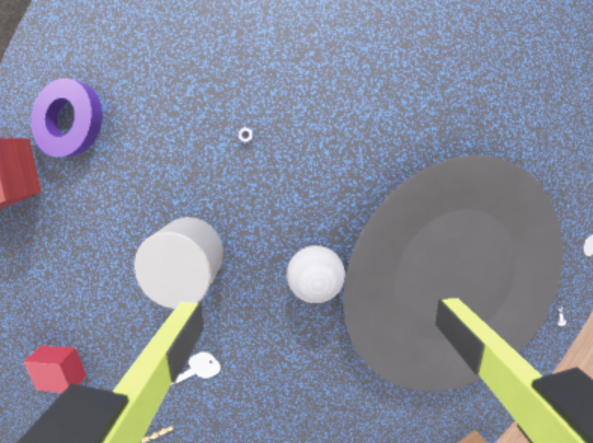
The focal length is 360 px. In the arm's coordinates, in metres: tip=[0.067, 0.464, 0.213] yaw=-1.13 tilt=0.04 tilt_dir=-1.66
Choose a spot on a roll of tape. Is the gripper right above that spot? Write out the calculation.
Roll of tape: at (50, 112)
Going straight down, the gripper lands at: (303, 235)
Error right in the picture ≈ -0.211 m
Error up in the picture ≈ 0.104 m
Picture right, in the arm's axes = (cos(yaw), sin(yaw)) = (cos(-1.13), sin(-1.13)) = (0.427, -0.904)
Picture up, in the arm's axes = (-sin(yaw), cos(yaw)) = (0.904, 0.427)
Move = error right × picture right + error up × picture up = -0.211 × (0.427, -0.904) + 0.104 × (0.904, 0.427) = (0.004, 0.235) m
New position = tip + move = (0.067, 0.464) + (0.004, 0.235) = (0.071, 0.699) m
Length of the move = √(0.004² + 0.235²) = 0.235 m
Lined up (within 0.02 m)? 0.235 ≥ 0.02, so no
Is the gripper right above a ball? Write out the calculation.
Ball: at (316, 274)
Going straight down, the gripper lands at: (303, 235)
Error right in the picture ≈ 0.007 m
Error up in the picture ≈ -0.018 m
Picture right, in the arm's axes = (cos(yaw), sin(yaw)) = (cos(-1.13), sin(-1.13)) = (0.427, -0.904)
Picture up, in the arm's axes = (-sin(yaw), cos(yaw)) = (0.904, 0.427)
Move = error right × picture right + error up × picture up = 0.007 × (0.427, -0.904) + (-0.018) × (0.904, 0.427) = (-0.013, -0.014) m
New position = tip + move = (0.067, 0.464) + (-0.013, -0.014) = (0.054, 0.450) m
Length of the move = √((-0.013)² + (-0.014)²) = 0.019 m
Lined up (within 0.02 m)? 0.019 < 0.02, so yes
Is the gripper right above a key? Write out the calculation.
Key: at (201, 365)
Going straight down, the gripper lands at: (303, 235)
Error right in the picture ≈ -0.090 m
Error up in the picture ≈ -0.120 m
Picture right, in the arm's axes = (cos(yaw), sin(yaw)) = (cos(-1.13), sin(-1.13)) = (0.427, -0.904)
Picture up, in the arm's axes = (-sin(yaw), cos(yaw)) = (0.904, 0.427)
Move = error right × picture right + error up × picture up = -0.090 × (0.427, -0.904) + (-0.120) × (0.904, 0.427) = (-0.147, 0.030) m
New position = tip + move = (0.067, 0.464) + (-0.147, 0.030) = (-0.080, 0.494) m
Length of the move = √((-0.147)² + 0.030²) = 0.150 m
Lined up (within 0.02 m)? 0.150 ≥ 0.02, so no
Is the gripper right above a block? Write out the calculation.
Block: at (55, 368)
Going straight down, the gripper lands at: (303, 235)
Error right in the picture ≈ -0.230 m
Error up in the picture ≈ -0.124 m
Picture right, in the arm's axes = (cos(yaw), sin(yaw)) = (cos(-1.13), sin(-1.13)) = (0.427, -0.904)
Picture up, in the arm's axes = (-sin(yaw), cos(yaw)) = (0.904, 0.427)
Move = error right × picture right + error up × picture up = -0.230 × (0.427, -0.904) + (-0.124) × (0.904, 0.427) = (-0.210, 0.155) m
New position = tip + move = (0.067, 0.464) + (-0.210, 0.155) = (-0.143, 0.619) m
Length of the move = √((-0.210)² + 0.155²) = 0.261 m
Lined up (within 0.02 m)? 0.261 ≥ 0.02, so no
